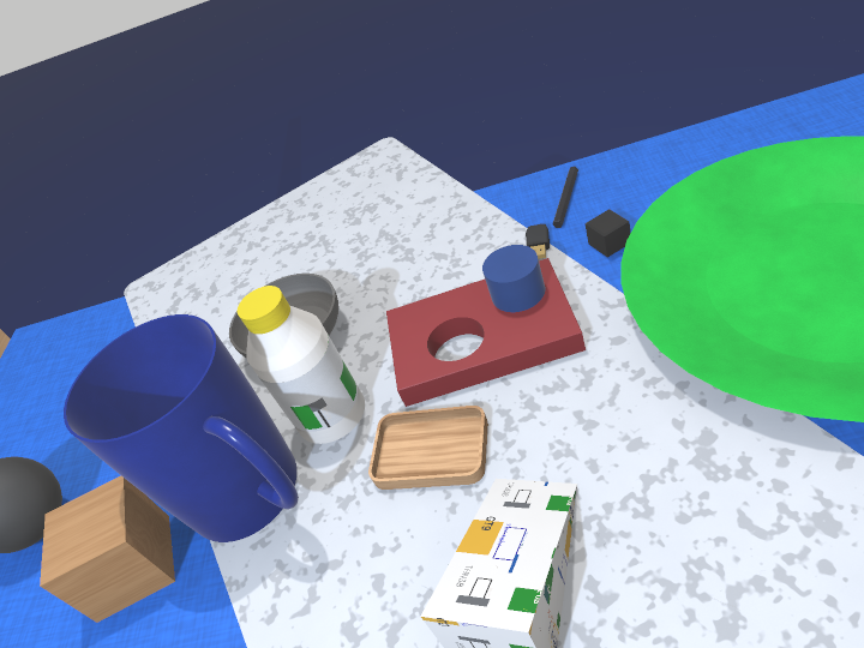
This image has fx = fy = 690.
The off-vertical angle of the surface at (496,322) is 90°.
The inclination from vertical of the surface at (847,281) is 90°.
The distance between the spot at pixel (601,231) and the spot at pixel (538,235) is 2.3 inches.
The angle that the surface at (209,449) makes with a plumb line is 3°.
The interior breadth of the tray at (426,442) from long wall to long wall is 2.0 inches.
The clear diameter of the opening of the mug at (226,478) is 3.6 inches.
